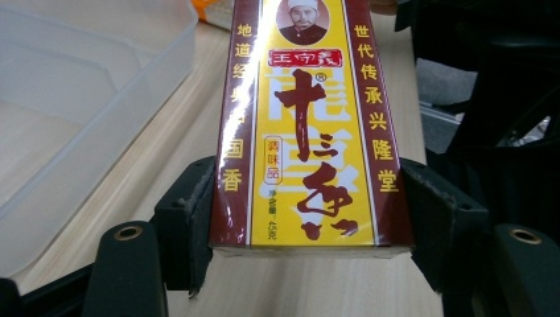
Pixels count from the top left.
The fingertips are 3.1 in off the tabletop.
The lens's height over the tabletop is 6.6 in.
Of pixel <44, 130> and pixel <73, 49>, pixel <73, 49> is higher.
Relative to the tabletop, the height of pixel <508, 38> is 2.6 in.
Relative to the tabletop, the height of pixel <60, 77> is 1.8 in.
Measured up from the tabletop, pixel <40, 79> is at 1.6 in.
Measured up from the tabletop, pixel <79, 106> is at 0.9 in.
